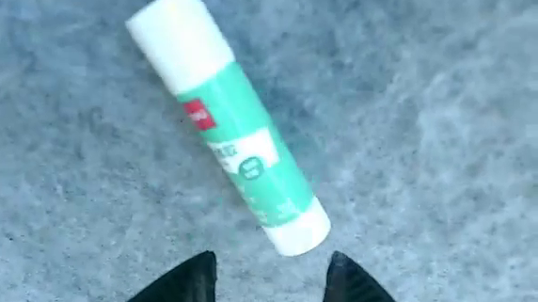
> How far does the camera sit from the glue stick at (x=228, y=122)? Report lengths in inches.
Around 4.5 in
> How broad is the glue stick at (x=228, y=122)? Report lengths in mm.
Around 19 mm
